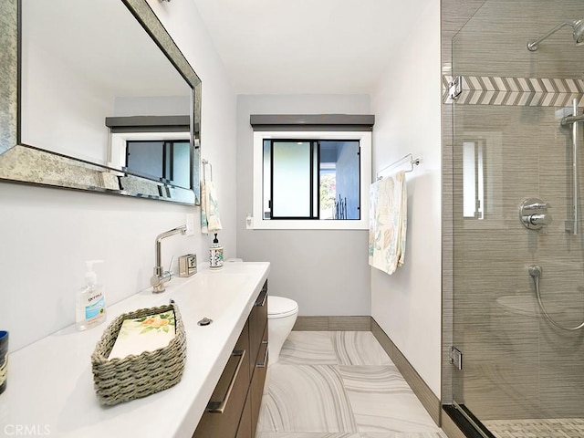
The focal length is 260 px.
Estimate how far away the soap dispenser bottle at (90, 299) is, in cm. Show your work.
Endpoints: (90, 260), (90, 328)
Real size ≈ 19.3 cm
Size in pixels = 328 − 260 = 68 px
Depth = focal length × real size / size in pixels = 260 × 19.3 / 68 = 73.8 cm
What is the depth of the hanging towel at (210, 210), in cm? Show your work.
Endpoints: (211, 181), (211, 232)
Real size ≈ 33.7 cm
Size in pixels = 232 − 181 = 51 px
Depth = focal length × real size / size in pixels = 260 × 33.7 / 51 = 171.8 cm
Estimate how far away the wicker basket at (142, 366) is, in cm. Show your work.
Endpoints: (91, 367), (186, 340)
Real size ≈ 16.2 cm
Size in pixels = √((186 − 91)² + (367 − 340)²) = 99 px
Depth = focal length × real size / size in pixels = 260 × 16.2 / 99 = 42.5 cm
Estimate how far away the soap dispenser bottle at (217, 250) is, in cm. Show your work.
Endpoints: (216, 232), (216, 268)
Real size ≈ 22.1 cm
Size in pixels = 268 − 232 = 36 px
Depth = focal length × real size / size in pixels = 260 × 22.1 / 36 = 159.6 cm
